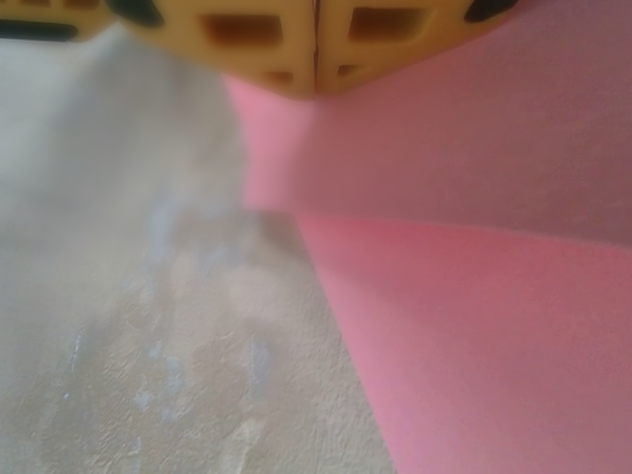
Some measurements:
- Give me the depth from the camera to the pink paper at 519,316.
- 5.6 centimeters
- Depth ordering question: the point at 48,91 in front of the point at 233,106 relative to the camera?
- no
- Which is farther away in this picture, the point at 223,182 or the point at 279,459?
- the point at 223,182
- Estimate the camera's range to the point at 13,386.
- 14.3 centimeters
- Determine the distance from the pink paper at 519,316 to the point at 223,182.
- 7.1 centimeters
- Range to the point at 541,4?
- 6.7 centimeters
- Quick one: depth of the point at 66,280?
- 14.2 centimeters
